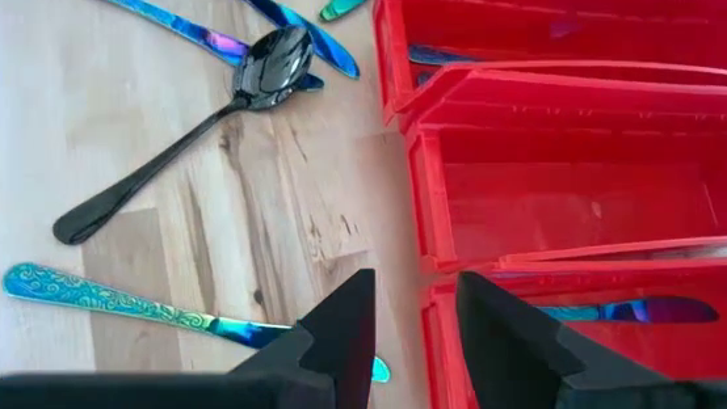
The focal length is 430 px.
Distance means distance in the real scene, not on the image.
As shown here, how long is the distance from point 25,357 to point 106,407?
0.27m

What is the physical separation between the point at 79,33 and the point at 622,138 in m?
0.39

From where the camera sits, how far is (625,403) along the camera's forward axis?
45 millimetres

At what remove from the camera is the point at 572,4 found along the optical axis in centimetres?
31.7

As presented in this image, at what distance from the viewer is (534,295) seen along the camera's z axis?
29.3cm

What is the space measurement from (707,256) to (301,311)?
24.1cm

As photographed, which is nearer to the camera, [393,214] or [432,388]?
[432,388]

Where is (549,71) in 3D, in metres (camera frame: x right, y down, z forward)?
(0.109, -0.078, 0.248)

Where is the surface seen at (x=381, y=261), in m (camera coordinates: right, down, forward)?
(0.013, 0.039, 0.293)

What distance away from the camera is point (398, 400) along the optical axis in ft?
0.88

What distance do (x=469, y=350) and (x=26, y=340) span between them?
10.24 inches

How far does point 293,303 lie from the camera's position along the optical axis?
27.3 cm

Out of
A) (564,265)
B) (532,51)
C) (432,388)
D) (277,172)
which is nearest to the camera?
(564,265)

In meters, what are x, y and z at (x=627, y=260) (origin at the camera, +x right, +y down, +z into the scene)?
(0.146, 0.031, 0.228)

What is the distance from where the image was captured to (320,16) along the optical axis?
340 mm

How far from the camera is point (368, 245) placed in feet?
0.96

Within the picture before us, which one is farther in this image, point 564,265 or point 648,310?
point 648,310

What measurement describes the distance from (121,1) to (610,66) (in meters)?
0.33

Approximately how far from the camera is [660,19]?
1.109 feet

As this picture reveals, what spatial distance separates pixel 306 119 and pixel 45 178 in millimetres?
167

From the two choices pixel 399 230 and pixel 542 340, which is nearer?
pixel 542 340

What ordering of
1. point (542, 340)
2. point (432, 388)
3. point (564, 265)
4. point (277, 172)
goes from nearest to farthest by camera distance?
point (542, 340) < point (564, 265) < point (432, 388) < point (277, 172)

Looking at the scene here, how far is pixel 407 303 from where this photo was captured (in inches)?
11.33
